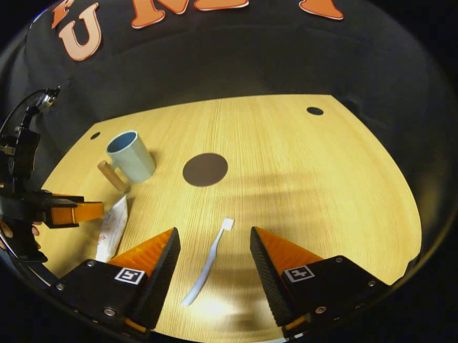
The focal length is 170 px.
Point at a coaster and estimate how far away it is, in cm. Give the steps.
Location: (205, 169)
Endpoints: (182, 169), (227, 169)
Span in the image = 227 − 182 = 45 px
Physical span ≈ 8.1 cm
Depth = focal length × physical span ÷ span in the image = 170 × 8.1 ÷ 45 = 30.6 cm
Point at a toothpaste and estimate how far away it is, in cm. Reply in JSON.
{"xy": [112, 228], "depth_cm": 21.8}
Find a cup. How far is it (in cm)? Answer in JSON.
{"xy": [131, 157], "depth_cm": 26.3}
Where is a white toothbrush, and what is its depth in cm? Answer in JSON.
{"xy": [208, 264], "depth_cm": 17.1}
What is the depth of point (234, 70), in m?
0.43
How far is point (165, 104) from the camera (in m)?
0.56
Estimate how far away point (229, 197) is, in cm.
24.6
